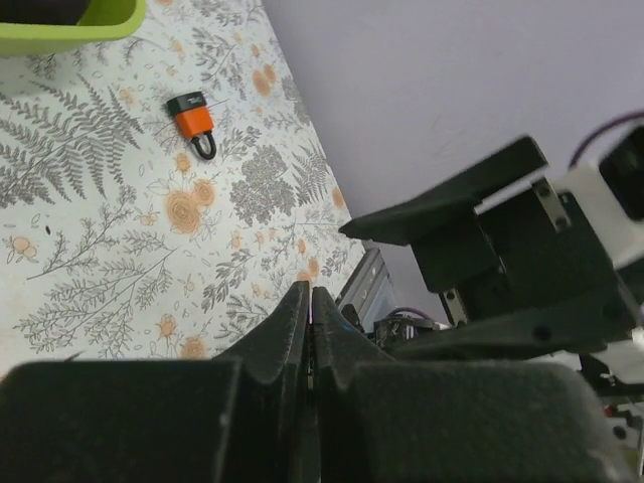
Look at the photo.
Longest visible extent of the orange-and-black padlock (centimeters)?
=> I'd guess 7.1 cm.
